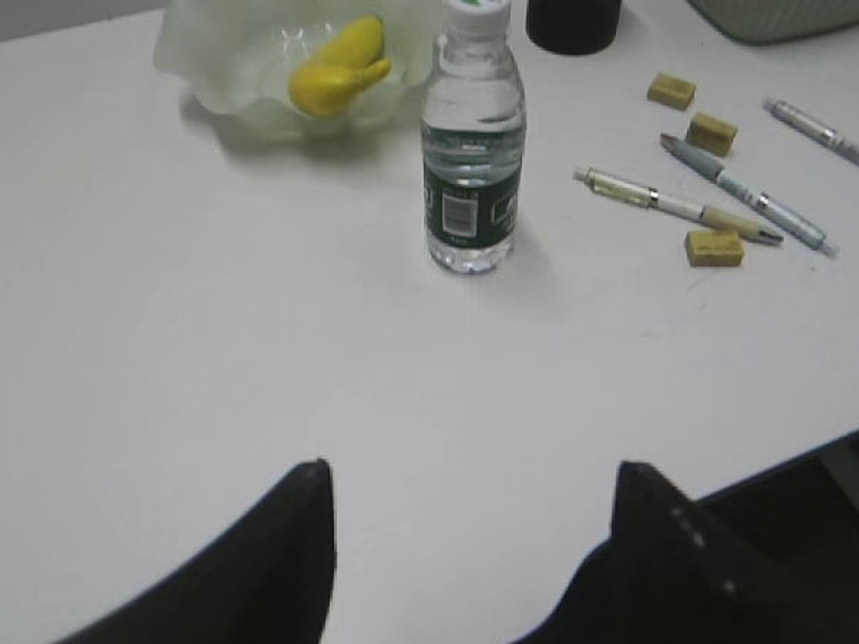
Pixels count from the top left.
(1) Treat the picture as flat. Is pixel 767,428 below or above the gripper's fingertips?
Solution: above
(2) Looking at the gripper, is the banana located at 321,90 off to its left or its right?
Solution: left
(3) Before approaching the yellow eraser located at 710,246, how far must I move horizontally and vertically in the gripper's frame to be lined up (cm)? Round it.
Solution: 16 right, 5 down
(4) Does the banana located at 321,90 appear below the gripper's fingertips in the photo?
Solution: no
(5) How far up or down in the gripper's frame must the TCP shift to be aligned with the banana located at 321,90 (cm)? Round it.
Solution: 5 up
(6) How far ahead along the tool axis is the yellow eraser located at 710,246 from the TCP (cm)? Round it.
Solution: 35
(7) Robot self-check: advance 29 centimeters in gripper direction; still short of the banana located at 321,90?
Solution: yes
